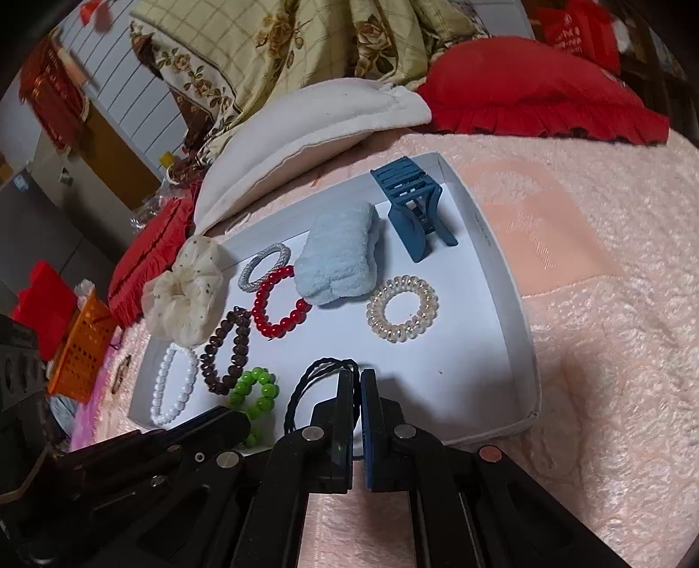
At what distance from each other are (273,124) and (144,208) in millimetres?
818

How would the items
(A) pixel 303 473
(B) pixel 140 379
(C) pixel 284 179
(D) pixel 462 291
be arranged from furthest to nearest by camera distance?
(C) pixel 284 179
(B) pixel 140 379
(D) pixel 462 291
(A) pixel 303 473

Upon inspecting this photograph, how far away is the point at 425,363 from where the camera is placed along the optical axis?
133mm

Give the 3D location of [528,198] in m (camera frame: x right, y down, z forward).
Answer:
(0.132, -0.067, 0.164)

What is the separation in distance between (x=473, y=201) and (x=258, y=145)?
310 millimetres

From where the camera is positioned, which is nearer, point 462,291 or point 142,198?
point 462,291

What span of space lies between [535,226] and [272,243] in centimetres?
24.3

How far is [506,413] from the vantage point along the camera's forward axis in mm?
98

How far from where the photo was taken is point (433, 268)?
16.9 cm

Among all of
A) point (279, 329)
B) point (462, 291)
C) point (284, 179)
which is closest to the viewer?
point (462, 291)

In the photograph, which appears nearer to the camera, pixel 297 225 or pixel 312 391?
pixel 312 391

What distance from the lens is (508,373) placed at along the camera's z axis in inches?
4.28

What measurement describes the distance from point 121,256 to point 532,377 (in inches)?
81.20

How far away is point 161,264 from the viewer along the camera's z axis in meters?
0.364

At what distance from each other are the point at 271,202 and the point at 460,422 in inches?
14.34

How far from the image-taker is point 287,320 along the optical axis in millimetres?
192

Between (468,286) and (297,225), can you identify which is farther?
(297,225)

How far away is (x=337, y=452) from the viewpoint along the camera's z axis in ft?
0.222

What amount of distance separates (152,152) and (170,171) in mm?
377

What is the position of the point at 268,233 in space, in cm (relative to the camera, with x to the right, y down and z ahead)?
(-8.5, -5.4, 27.4)

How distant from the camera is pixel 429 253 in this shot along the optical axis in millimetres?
179

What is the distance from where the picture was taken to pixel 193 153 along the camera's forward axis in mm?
841

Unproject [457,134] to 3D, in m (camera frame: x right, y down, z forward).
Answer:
(0.124, -0.178, 0.268)
